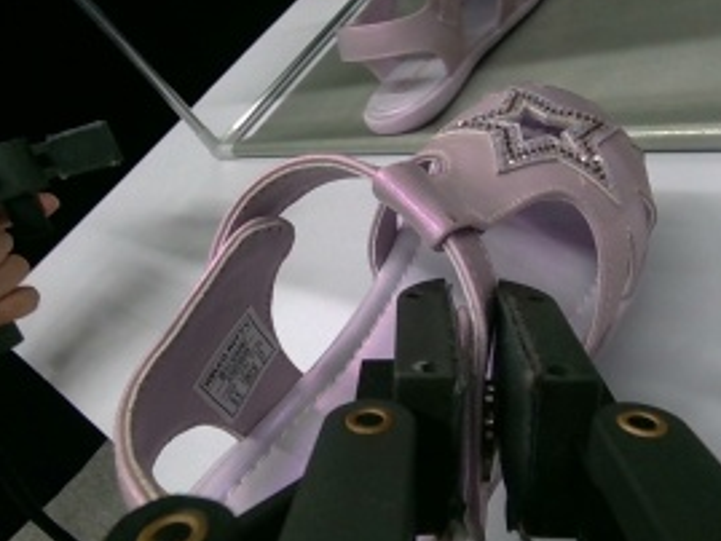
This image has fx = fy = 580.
**Please identify which of point [486, 333] and point [237, 113] is nearest the camera.**
point [486, 333]

**From the camera's point of view, is point [355, 459] or point [100, 518] farther away?**
point [100, 518]

**distance camera the star-decorated sandal at [548, 180]
Measure in metres. Leave out the unit. (Use "None" if it's out of view.)**
0.129

